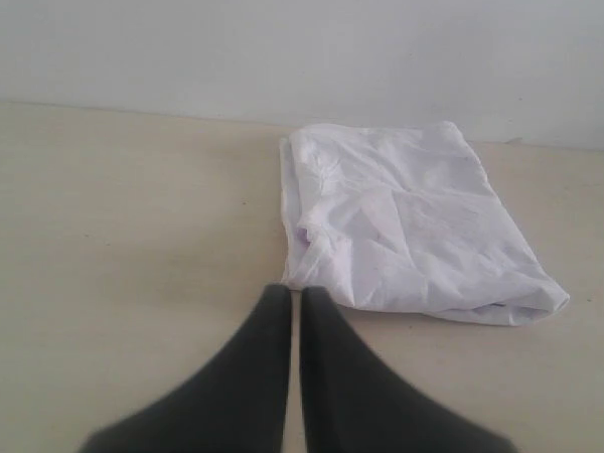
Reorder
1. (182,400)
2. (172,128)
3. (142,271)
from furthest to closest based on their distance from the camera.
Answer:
(172,128), (142,271), (182,400)

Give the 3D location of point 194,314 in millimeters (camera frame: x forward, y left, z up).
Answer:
(374, 80, -66)

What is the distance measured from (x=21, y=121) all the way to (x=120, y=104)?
11.8cm

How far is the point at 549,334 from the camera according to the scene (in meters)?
0.401

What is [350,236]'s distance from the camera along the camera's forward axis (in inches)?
17.30

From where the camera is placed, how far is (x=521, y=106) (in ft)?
2.232

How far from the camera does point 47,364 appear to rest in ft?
1.068

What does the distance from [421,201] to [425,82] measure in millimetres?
233

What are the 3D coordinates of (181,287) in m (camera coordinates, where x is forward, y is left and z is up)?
(0.397, 0.096, -0.048)

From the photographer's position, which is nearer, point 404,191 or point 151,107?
point 404,191

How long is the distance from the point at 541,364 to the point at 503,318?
41 mm

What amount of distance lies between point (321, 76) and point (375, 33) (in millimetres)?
85

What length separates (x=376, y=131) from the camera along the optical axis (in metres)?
0.635

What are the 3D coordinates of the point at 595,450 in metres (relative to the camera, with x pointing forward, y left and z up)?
(0.320, -0.185, -0.141)

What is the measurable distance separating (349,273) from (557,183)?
0.383 m

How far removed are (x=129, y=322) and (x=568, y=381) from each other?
1.045 ft

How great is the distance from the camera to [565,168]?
66.9 cm

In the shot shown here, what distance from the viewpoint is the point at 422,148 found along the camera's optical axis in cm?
59.8

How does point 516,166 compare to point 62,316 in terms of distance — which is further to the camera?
point 516,166

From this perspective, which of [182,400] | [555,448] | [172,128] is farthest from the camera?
[172,128]

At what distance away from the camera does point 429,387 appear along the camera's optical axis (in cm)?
34.5

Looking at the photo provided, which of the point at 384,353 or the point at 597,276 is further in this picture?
the point at 597,276

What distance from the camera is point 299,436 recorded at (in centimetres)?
30.7
